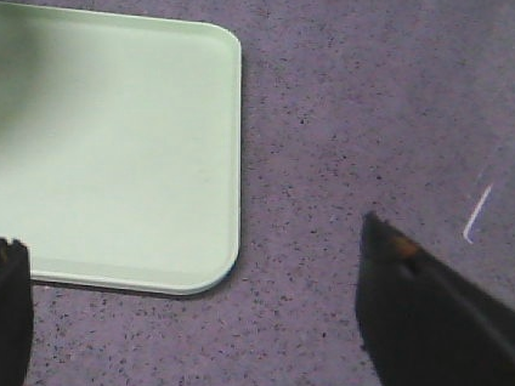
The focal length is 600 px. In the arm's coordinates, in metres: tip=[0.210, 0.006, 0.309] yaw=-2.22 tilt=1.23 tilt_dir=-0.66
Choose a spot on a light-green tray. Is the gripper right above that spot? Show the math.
Light-green tray: at (73, 132)
Spot straight below the gripper: below the picture
Gap right in the picture ≈ -0.075 m
Gap up in the picture ≈ 0.247 m
Picture right, in the arm's axes = (cos(yaw), sin(yaw)) = (cos(-2.22), sin(-2.22)) = (-0.605, -0.797)
Picture up, in the arm's axes = (-sin(yaw), cos(yaw)) = (0.797, -0.605)
Move = gap right × picture right + gap up × picture up = -0.075 × (-0.605, -0.797) + 0.247 × (0.797, -0.605) = (0.242, -0.090) m
Target = tip + move = (0.210, 0.006) + (0.242, -0.090) = (0.452, -0.084) m
Length of the move = √(0.242² + (-0.090)²) = 0.258 m
Lined up (within 0.02 m)? 0.258 ≥ 0.02, so no
